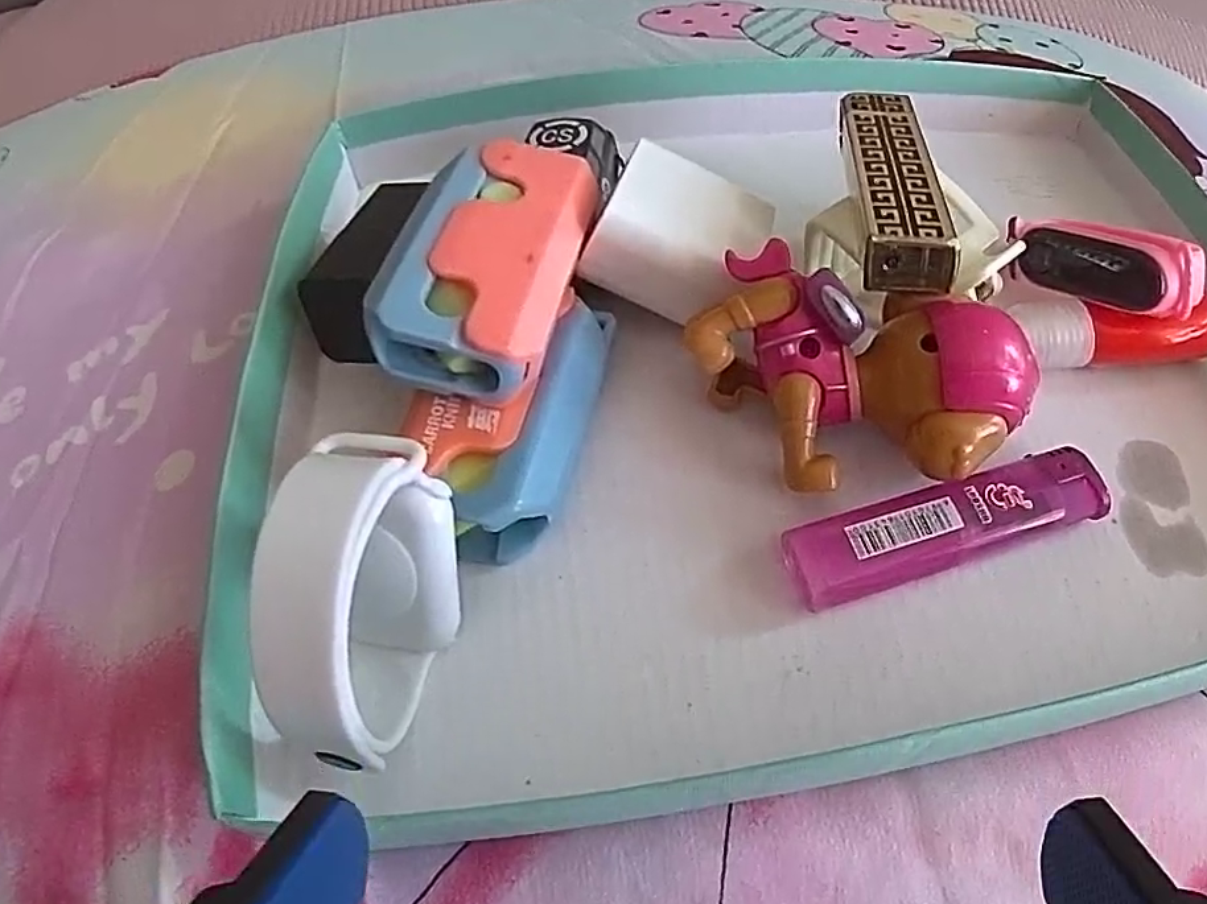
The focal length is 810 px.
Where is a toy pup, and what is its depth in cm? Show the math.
Location: (943, 378)
Endpoints: (684, 332), (1007, 435)
Apparent size = √((1007 - 684)² + (435 - 332)²) = 339 px
True size ≈ 7.4 cm
Depth = focal length · true size / apparent size = 810 · 7.4 / 339 = 17.7 cm
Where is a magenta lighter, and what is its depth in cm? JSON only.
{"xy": [848, 556], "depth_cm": 17.0}
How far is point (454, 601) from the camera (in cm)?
16.2
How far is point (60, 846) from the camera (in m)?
0.137
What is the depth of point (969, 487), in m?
0.178
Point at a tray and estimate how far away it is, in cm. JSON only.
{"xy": [642, 669], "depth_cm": 16.8}
